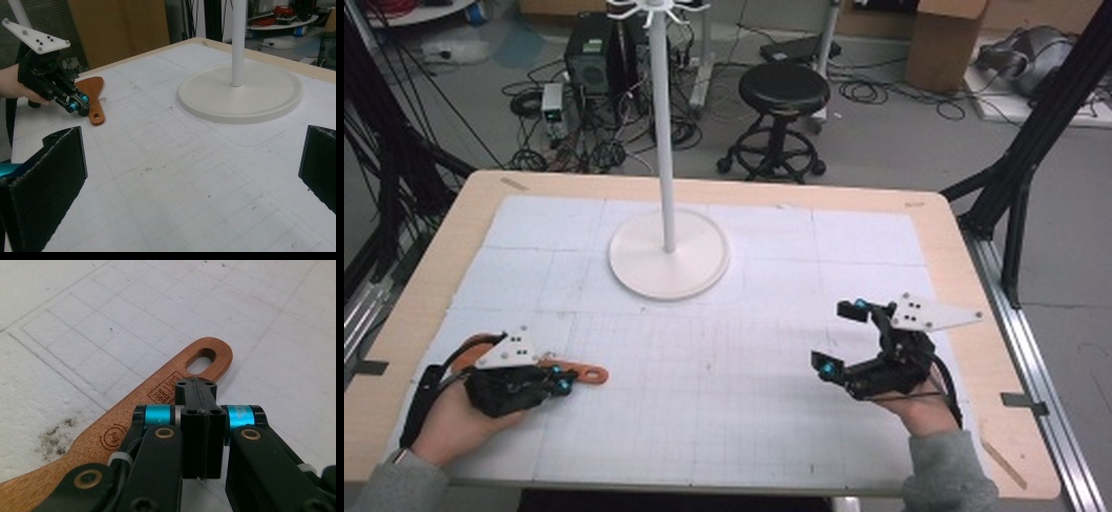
So how far away from us is the spatula at [106, 437] in this picture? Use a full sentence.
The spatula at [106, 437] appears at a camera distance of 3.5 inches.
depth from camera for the spot at [216, 335]
Use a full sentence.
The photo places the spot at [216, 335] at a depth of 5.5 inches.
So how far away from us is the spot at [150, 476] in this picture? Use a full sentence.
By my estimate, the spot at [150, 476] is 2.0 inches from the camera.
Estimate the distance that separates the spatula at [106, 437] and the spot at [122, 287]. Use a full sentence.
distance from the spatula at [106, 437] to the spot at [122, 287] is roughly 4.5 inches
Is the separation between the spot at [183, 361] and the camera under 7 inches? Return a boolean.
true
Give me the difference in range between the spot at [122, 287] and the spot at [213, 487], the first being farther. Use a full sentence.
The distance from the camera to the spot at [122, 287] minus the distance to the spot at [213, 487] comes out to 2.4 inches.
